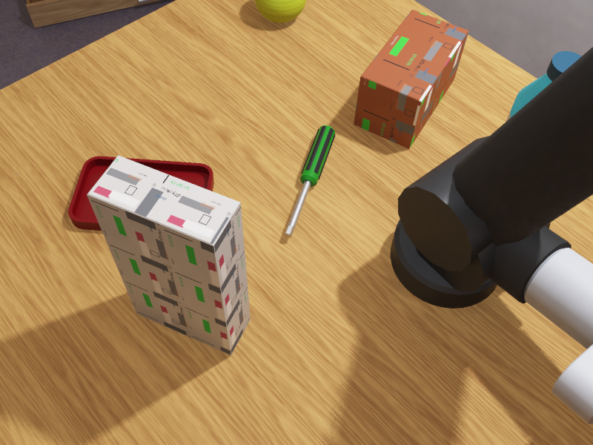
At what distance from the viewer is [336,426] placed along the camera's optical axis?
0.529 meters

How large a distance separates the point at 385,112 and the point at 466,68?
0.541ft

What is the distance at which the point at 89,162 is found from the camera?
66.3 cm

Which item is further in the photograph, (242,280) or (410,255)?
(410,255)

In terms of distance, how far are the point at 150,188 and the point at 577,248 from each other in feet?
1.416

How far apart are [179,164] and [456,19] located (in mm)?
696

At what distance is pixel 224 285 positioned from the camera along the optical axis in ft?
1.529

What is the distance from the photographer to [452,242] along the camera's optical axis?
0.513 meters

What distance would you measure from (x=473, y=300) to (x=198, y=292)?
0.256 m

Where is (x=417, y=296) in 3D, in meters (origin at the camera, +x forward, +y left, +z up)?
(0.592, -0.113, -0.069)

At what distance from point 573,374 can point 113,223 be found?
0.338 meters

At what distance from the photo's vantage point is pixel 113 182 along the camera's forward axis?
43.6 cm

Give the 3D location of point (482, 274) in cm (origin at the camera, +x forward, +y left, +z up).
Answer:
(51.9, -15.1, -4.3)

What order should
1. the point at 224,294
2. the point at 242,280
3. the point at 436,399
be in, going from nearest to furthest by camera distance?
the point at 224,294 < the point at 242,280 < the point at 436,399

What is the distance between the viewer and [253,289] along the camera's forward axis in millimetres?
599

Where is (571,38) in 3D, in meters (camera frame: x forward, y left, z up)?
(0.987, -0.427, 0.285)

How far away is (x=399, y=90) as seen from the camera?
2.123ft

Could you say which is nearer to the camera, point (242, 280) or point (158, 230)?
point (158, 230)

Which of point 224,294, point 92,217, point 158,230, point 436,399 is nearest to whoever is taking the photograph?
point 158,230

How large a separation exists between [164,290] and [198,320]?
4.1cm

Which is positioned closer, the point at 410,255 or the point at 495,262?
the point at 495,262

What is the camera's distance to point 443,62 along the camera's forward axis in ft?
2.205

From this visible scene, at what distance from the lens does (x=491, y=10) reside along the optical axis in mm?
1071
